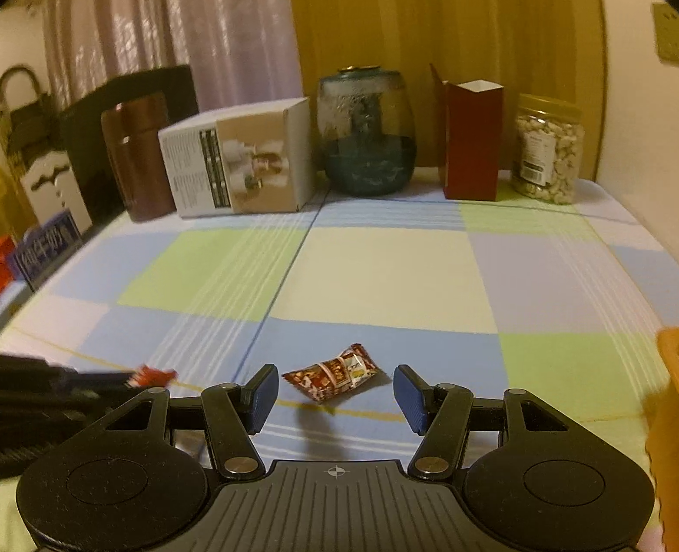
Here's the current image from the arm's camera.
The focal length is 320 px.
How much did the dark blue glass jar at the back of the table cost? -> Can't tell from the photo
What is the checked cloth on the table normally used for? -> Covering and protecting a table
Judging from the image, how far is point (314, 40) from the brown-and-white snack packet near (332, 377)? No need to be exact. -> Close to 0.46m.
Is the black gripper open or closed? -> Open
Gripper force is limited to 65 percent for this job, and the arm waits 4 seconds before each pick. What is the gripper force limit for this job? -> The gripper force is limited to 65 percent.
